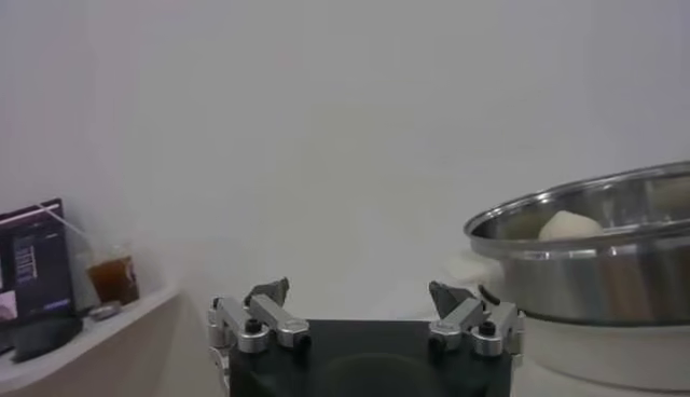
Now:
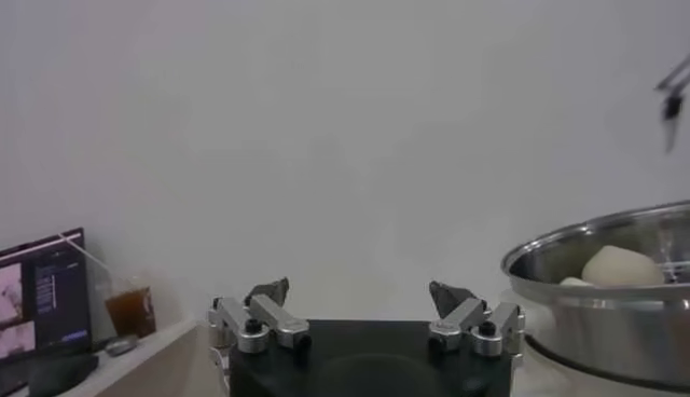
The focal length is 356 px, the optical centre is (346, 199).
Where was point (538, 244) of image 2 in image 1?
[500, 211]
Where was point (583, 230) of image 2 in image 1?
[540, 198]
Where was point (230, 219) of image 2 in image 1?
[210, 190]
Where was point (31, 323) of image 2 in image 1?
[12, 292]
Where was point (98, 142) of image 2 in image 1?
[73, 112]
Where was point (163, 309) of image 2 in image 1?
[145, 277]
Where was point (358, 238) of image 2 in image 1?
[336, 209]
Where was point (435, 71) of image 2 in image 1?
[412, 46]
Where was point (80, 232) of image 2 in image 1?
[58, 203]
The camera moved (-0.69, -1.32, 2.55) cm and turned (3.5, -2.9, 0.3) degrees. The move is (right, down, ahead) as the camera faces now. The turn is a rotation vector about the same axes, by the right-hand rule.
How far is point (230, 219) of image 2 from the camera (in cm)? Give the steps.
Same point in image 1: (210, 190)
Lens distortion: small
With the camera's turn undone = (210, 190) rotated by (-3.5, 2.9, -0.3) degrees = (230, 212)
Shift in y = 212 - 219 = -7 px, too small to triangulate
Depth by eye ~ 73.0 cm
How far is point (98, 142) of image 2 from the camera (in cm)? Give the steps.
Same point in image 1: (73, 112)
Lens distortion: small
With the camera's turn undone = (73, 112) rotated by (-3.5, 2.9, -0.3) degrees = (103, 139)
Shift in x = 103 - 98 = 5 px, too small to triangulate
Depth by eye ~ 75.3 cm
